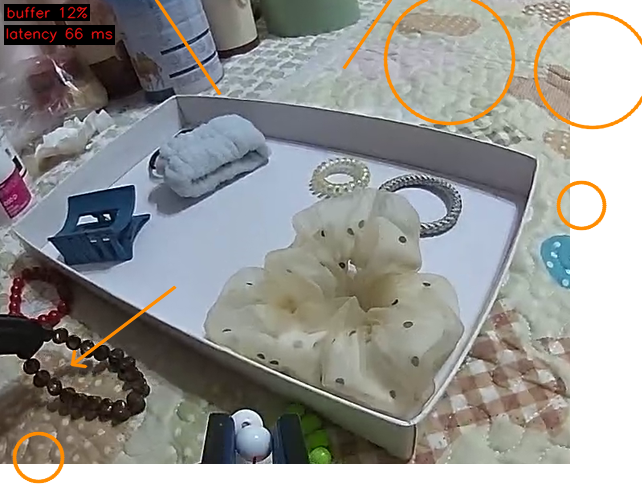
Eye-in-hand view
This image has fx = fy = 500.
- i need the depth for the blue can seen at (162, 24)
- roughly 49.2 centimeters
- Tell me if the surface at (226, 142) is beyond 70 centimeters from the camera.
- no
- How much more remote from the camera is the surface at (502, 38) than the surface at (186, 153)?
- roughly 17.0 centimeters
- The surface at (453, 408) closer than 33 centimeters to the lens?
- yes
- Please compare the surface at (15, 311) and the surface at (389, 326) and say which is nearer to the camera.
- the surface at (389, 326)
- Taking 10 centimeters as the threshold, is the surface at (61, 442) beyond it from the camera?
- yes
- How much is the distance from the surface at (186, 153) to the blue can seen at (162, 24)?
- roughly 21.6 centimeters
